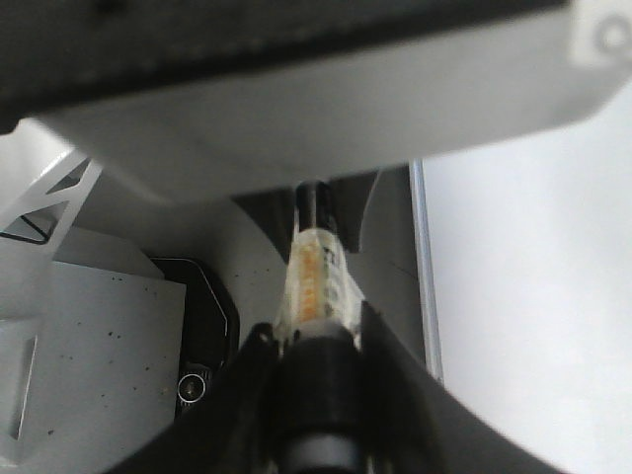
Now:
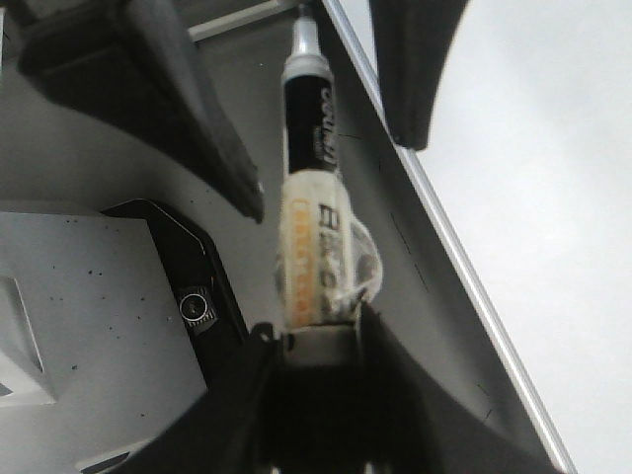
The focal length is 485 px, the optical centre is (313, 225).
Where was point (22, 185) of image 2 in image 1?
[100, 202]
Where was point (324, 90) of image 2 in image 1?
moved
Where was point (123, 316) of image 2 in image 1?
[121, 385]
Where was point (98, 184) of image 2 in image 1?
[163, 226]
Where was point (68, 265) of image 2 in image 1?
[93, 323]
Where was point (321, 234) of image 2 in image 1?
moved
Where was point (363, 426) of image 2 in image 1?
on the gripper
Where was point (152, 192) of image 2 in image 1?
[206, 252]
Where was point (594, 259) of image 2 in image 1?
out of view
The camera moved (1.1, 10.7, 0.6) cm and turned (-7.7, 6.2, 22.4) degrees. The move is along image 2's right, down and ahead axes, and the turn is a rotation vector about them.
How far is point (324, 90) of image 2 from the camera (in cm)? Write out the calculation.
Same point in image 1: it moved, so can't triangulate
Depth by eye ≈ 13.3 cm
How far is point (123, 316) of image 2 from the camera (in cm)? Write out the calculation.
Same point in image 1: (121, 385)
Lens distortion: small
Corrected for the turn = (121, 385) rotated by (7.7, -6.2, -22.4) degrees = (133, 392)
Shift in y = 392 - 316 = 76 px
Pixels from centre = 392 - 225 = 167 px
Depth = (focal length × move down - pixels from centre × move ahead) / shift = (485 × 10.7 - 167 × 0.6) / 76 = (5189.5 - 100.2) / 76 = 5089.3 / 76 = 67.0 cm
